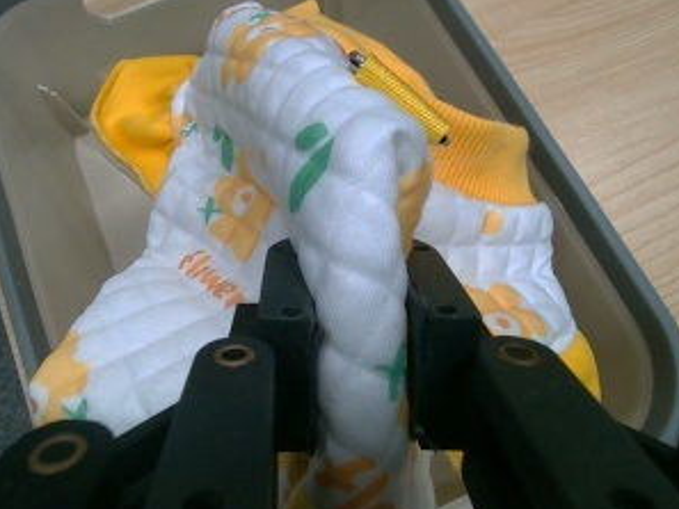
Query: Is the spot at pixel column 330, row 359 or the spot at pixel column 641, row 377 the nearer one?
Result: the spot at pixel column 330, row 359
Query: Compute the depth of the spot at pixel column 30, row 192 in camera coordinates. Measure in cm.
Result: 19.7 centimeters
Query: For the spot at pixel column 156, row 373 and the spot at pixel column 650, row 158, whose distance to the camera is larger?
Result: the spot at pixel column 650, row 158
